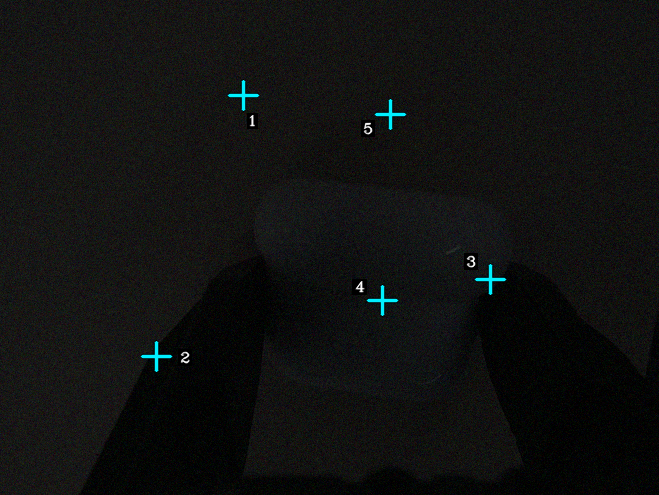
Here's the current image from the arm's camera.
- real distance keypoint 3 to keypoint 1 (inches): 2.6
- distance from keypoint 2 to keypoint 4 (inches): 1.7
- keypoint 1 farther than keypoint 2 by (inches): 1.0
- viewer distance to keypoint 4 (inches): 3.3
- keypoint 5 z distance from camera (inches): 3.4
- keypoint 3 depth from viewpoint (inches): 3.1
